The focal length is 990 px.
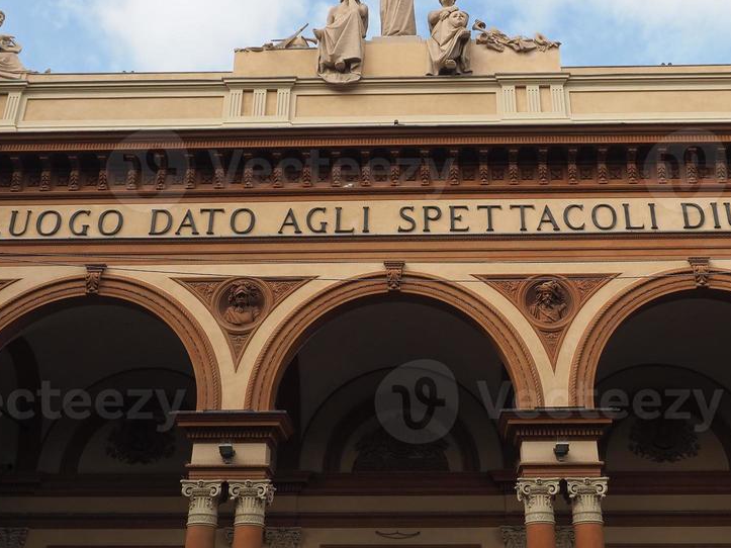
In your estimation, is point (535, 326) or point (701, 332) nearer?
point (535, 326)

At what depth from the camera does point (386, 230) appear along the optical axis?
48.1 feet

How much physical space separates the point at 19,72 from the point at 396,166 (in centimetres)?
658

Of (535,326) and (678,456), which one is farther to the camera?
(678,456)

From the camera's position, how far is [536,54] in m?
16.2

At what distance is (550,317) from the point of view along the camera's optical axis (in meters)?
14.0

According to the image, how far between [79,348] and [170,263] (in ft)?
11.4

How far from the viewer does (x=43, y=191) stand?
15.3m

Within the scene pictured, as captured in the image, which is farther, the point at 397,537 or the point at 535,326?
the point at 397,537

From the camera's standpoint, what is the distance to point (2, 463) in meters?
17.4

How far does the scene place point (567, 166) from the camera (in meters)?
14.8

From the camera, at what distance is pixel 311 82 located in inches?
628

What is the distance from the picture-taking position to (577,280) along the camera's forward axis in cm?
1413

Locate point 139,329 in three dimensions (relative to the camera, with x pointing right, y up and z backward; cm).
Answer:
(-379, -91, -1679)

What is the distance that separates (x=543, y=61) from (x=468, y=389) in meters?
5.87

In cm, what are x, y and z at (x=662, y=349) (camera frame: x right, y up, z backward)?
(511, -129, -1689)

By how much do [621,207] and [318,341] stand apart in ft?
18.0

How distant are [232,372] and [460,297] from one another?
11.1 feet

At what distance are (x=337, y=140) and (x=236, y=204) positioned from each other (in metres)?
1.83

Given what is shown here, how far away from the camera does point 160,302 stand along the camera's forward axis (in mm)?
14469

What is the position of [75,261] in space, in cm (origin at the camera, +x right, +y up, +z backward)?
(-429, 20, -1479)
